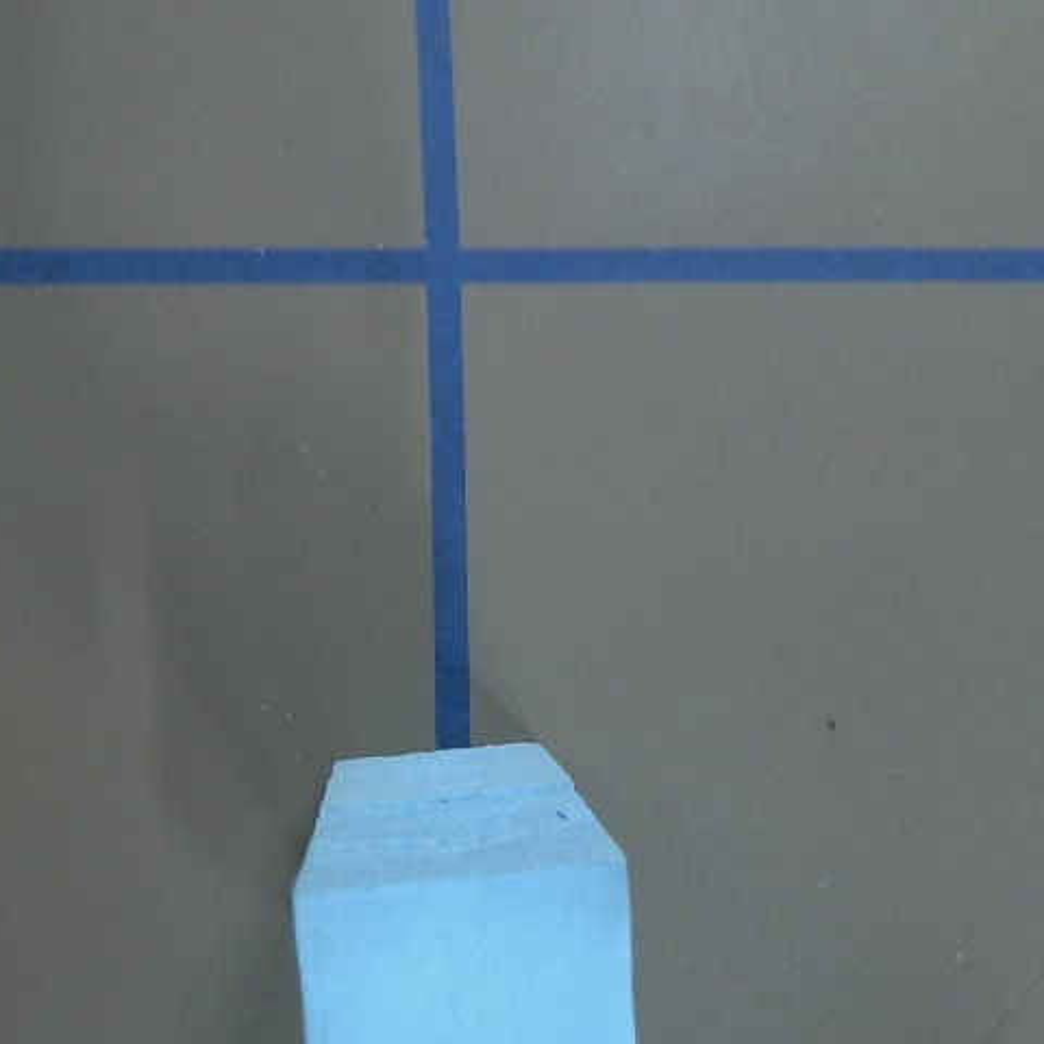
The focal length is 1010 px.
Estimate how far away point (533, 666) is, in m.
0.29
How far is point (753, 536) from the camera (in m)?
0.30
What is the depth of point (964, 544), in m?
0.31
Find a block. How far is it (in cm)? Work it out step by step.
Location: (464, 892)
Edges: (294, 893), (627, 893)
Apparent span = 627 - 294 = 333 px
Physical span: about 5.9 cm
Distance from the camera = focal length * physical span / apparent span = 1010 * 5.9 / 333 = 17.9 cm
